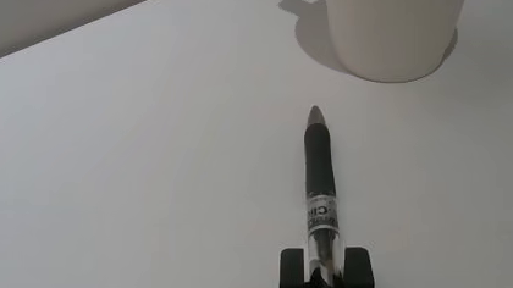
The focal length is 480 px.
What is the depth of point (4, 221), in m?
0.202
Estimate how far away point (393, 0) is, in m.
0.211
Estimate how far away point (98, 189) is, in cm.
21.1
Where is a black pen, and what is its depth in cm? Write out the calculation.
Position in the image: (320, 177)
Edge pixels: (308, 234), (339, 233)
Apparent size = sqrt((339 - 308)^2 + (234 - 233)^2) = 31 px
Physical size ≈ 1.2 cm
Depth = focal length * physical size / apparent size = 480 * 1.2 / 31 = 18.6 cm
